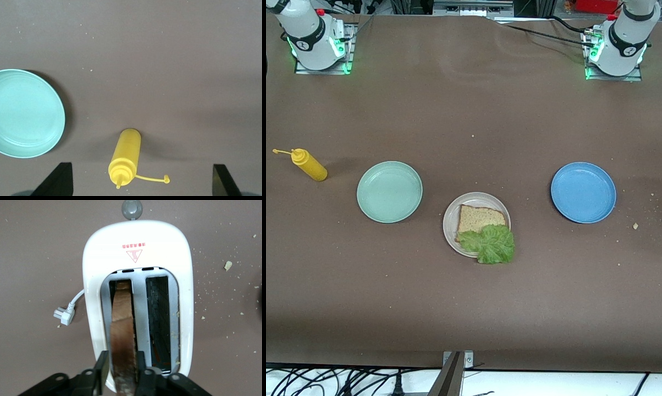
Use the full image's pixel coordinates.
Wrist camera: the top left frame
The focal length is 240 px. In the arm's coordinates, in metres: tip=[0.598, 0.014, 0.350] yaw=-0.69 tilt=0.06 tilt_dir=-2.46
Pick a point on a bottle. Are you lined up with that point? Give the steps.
Bottle: pixel (126, 155)
Where the gripper would land: (156, 81)
Gap right in the picture ~ -0.049 m
Gap up in the picture ~ -0.104 m
Picture right, in the arm's axes = (cos(yaw), sin(yaw)) = (cos(-0.69), sin(-0.69)) = (0.771, -0.637)
Picture up, in the arm's axes = (-sin(yaw), cos(yaw)) = (0.637, 0.771)
Move = gap right * picture right + gap up * picture up = -0.049 * (0.771, -0.637) + (-0.104) * (0.637, 0.771) = (-0.104, -0.049) m
New position = tip + move = (0.598, 0.014) + (-0.104, -0.049) = (0.494, -0.035) m
Distance to move = sqrt((-0.104)**2 + (-0.049)**2) = 0.115 m
Lined up (within 0.02 m)? 0.115 >= 0.02, so no
